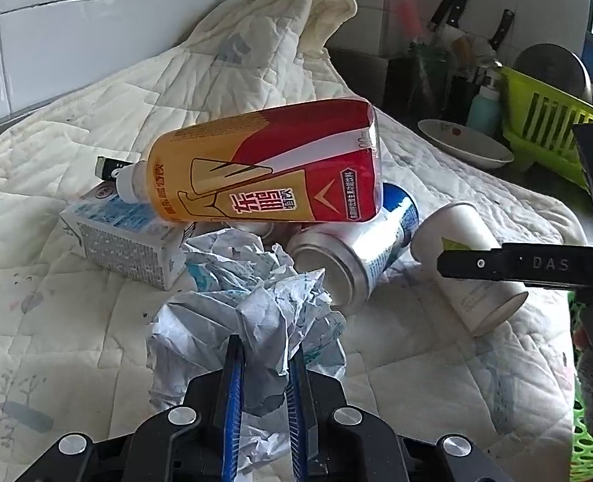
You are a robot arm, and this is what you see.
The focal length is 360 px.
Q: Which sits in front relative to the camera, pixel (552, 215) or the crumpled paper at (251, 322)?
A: the crumpled paper at (251, 322)
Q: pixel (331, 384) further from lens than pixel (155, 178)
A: no
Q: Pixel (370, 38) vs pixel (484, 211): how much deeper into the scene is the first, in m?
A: 0.273 m
